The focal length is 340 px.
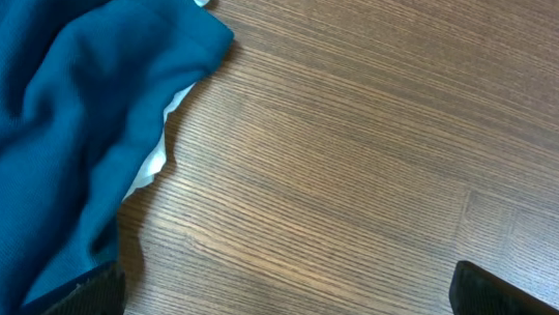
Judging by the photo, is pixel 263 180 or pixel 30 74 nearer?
pixel 30 74

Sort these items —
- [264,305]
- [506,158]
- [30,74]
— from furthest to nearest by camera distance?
[506,158]
[264,305]
[30,74]

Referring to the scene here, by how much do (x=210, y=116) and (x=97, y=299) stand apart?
0.472 ft

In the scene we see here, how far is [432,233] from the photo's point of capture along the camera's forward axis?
0.216m

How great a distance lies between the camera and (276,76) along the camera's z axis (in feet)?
0.726

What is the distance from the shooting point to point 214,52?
20.2 centimetres

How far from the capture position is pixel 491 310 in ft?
0.247

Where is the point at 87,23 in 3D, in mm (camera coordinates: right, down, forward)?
(-96, -67, 171)

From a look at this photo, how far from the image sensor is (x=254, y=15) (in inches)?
8.88

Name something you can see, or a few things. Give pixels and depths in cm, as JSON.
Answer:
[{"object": "dark blue shirt", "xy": [53, 107], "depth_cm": 16.5}]

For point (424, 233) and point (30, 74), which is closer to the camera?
point (30, 74)

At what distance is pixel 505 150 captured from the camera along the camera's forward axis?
228 millimetres

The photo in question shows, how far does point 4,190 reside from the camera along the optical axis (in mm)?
163

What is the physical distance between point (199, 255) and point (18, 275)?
0.086 m

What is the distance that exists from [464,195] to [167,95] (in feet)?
0.660

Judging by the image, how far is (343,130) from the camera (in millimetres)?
220

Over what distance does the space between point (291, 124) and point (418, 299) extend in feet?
0.453

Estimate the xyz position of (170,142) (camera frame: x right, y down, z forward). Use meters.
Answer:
(-0.067, -0.009, 0.209)
